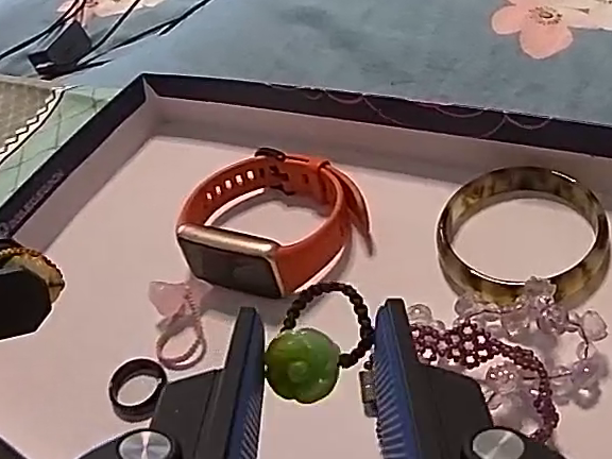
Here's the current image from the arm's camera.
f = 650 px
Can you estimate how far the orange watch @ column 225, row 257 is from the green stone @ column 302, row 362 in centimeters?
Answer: 11.4 centimeters
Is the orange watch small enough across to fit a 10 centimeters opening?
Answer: yes
